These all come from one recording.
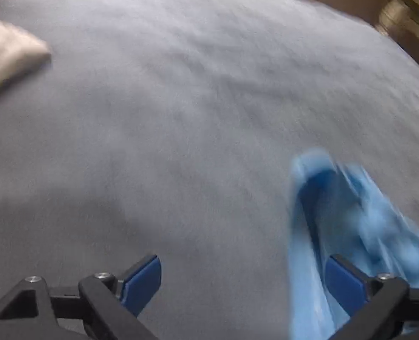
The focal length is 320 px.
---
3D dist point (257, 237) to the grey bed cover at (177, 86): 19.0 cm.
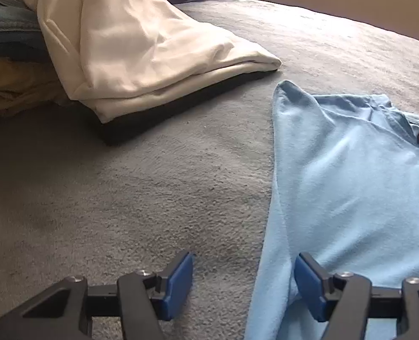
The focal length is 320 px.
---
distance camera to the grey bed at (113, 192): 19.4 cm.
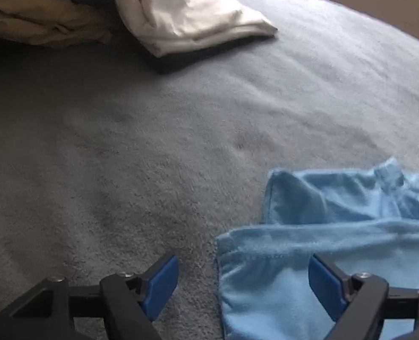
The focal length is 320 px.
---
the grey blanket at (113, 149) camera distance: 21.8 cm.
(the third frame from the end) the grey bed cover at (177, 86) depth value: 34.0 cm.
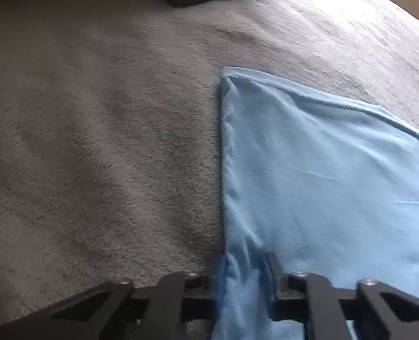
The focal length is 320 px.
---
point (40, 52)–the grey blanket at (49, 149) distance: 9.7 cm.
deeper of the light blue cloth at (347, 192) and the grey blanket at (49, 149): The light blue cloth.
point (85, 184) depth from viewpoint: 15.9 cm.
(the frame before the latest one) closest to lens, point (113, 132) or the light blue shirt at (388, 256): The light blue shirt at (388, 256).
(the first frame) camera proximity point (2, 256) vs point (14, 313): Point (14, 313).
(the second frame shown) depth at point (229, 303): 14.3 cm.
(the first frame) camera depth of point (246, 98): 35.9 cm.
